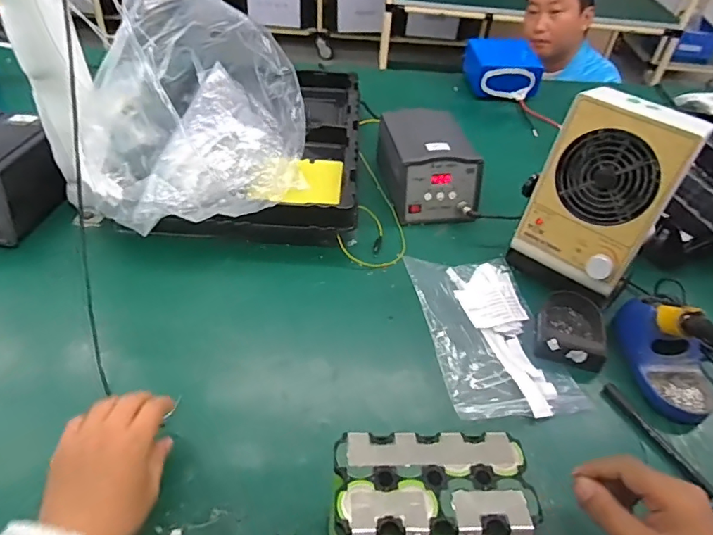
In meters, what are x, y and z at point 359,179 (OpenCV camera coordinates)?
(0.004, -0.133, 0.759)

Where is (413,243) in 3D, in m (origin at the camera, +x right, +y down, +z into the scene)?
(0.084, -0.035, 0.740)

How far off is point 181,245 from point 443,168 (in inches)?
15.41

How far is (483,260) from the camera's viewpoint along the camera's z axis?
710 millimetres

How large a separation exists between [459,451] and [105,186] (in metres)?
0.528

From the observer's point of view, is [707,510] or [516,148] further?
[516,148]

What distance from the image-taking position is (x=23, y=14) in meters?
0.553

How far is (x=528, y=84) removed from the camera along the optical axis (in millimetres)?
1064

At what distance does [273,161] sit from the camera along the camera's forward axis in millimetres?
695

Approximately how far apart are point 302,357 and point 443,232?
298 millimetres

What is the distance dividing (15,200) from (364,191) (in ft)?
1.542

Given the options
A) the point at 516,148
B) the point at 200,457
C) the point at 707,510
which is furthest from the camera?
the point at 516,148

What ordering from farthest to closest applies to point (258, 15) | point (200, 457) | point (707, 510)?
1. point (258, 15)
2. point (200, 457)
3. point (707, 510)

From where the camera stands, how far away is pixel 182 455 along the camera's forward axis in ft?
1.605

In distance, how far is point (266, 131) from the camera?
2.417 ft

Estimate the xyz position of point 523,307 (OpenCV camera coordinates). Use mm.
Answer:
(216, 53, 652)

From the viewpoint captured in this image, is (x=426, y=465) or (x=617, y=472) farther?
(x=617, y=472)

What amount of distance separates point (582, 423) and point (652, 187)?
10.74 inches

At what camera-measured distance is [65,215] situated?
716 millimetres

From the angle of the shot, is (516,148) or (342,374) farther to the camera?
(516,148)

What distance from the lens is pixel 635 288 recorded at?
699 mm

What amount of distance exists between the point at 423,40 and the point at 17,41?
7.679ft

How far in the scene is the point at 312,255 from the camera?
2.313 feet
